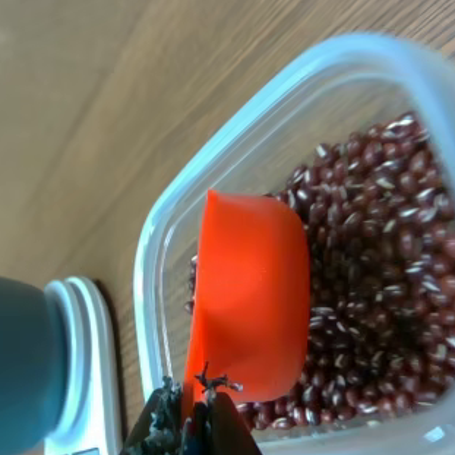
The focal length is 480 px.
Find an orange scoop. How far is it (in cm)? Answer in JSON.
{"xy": [252, 280], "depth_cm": 12.2}
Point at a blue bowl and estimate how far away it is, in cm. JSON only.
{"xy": [13, 346], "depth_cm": 35.8}
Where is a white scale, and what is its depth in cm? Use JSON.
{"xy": [82, 442], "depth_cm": 39.4}
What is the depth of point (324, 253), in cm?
17.0
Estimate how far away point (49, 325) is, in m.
0.39
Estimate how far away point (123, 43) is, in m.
0.47
